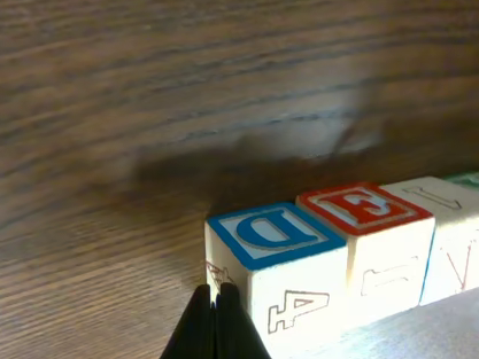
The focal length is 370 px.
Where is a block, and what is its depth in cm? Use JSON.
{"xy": [385, 226], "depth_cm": 10.0}
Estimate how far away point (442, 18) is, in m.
0.126
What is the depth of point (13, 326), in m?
0.099
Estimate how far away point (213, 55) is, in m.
0.099
